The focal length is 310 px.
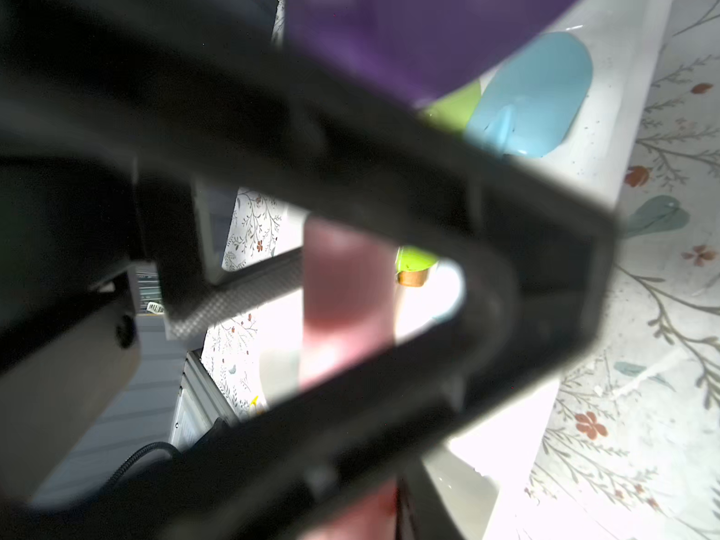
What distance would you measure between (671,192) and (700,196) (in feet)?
0.04

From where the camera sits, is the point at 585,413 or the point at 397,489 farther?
the point at 585,413

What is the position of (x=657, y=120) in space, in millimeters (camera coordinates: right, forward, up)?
(168, 180, 79)

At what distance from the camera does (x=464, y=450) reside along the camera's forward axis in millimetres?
229

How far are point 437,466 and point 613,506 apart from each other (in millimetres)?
102

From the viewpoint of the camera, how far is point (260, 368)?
12.01 inches

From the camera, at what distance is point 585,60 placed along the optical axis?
0.20 metres

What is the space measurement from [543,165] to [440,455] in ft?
0.69

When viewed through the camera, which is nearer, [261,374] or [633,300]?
[633,300]

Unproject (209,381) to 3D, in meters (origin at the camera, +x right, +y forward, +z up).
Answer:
(-0.269, 0.542, -0.185)

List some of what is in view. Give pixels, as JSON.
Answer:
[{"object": "purple shovel", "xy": [419, 37]}]

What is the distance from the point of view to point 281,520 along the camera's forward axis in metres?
0.04

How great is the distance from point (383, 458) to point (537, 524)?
22.5 centimetres

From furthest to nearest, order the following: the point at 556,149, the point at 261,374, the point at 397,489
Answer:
1. the point at 261,374
2. the point at 556,149
3. the point at 397,489

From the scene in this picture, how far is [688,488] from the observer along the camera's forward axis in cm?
15.8

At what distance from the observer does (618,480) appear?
17.5cm

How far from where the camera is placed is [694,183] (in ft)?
0.55

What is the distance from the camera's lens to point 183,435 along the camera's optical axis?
0.60 meters
